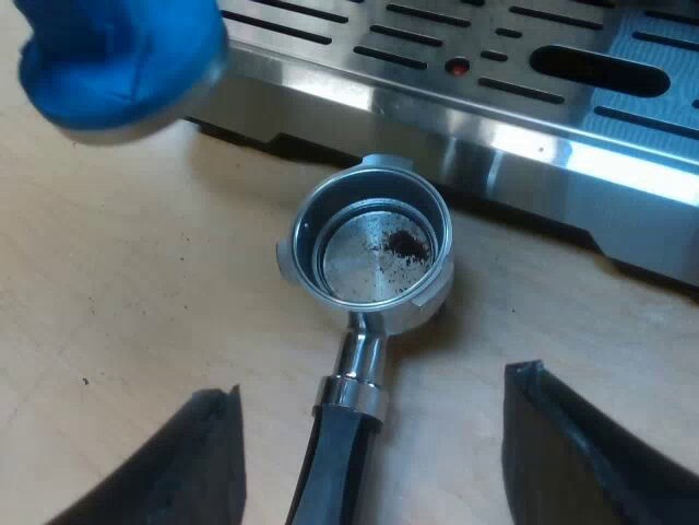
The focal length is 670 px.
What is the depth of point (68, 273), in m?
0.331
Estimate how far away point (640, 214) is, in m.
0.252
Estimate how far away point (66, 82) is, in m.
0.150
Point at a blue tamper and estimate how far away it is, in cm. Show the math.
Position in the image: (109, 60)
Endpoints: (19, 72), (222, 72)
Size in the image = 222 - 19 = 203 px
True size ≈ 4.8 cm
Depth = focal length * true size / size in the image = 670 * 4.8 / 203 = 15.8 cm
